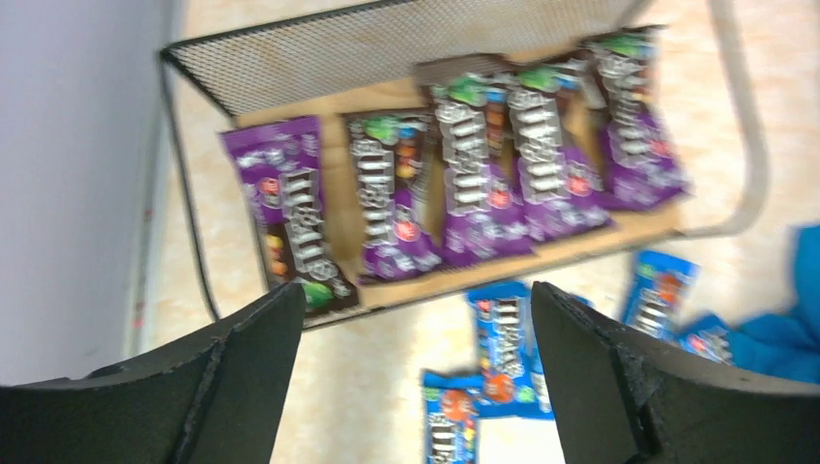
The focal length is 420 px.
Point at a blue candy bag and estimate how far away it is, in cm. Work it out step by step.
Position in the image: (451, 391)
Endpoints: (425, 418), (477, 418)
Apparent size = 477 - 425 = 52 px
Physical size ~ 5.2 cm
Depth = focal length * physical size / apparent size = 420 * 5.2 / 52 = 42.0 cm
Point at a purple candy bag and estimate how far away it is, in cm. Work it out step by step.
Position in the image: (644, 181)
Endpoints: (617, 31), (647, 210)
Apparent size = sqrt((647 - 617)**2 + (210 - 31)**2) = 181 px
Physical size ~ 11.9 cm
Depth = focal length * physical size / apparent size = 420 * 11.9 / 181 = 27.6 cm
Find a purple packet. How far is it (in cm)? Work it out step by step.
Position in the image: (385, 132)
Endpoints: (385, 110), (403, 278)
Apparent size = sqrt((403 - 385)**2 + (278 - 110)**2) = 169 px
Physical size ~ 11.0 cm
Depth = focal length * physical size / apparent size = 420 * 11.0 / 169 = 27.3 cm
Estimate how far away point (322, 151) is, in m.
0.288
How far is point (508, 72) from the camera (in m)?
0.268
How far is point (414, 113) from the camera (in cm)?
27.1
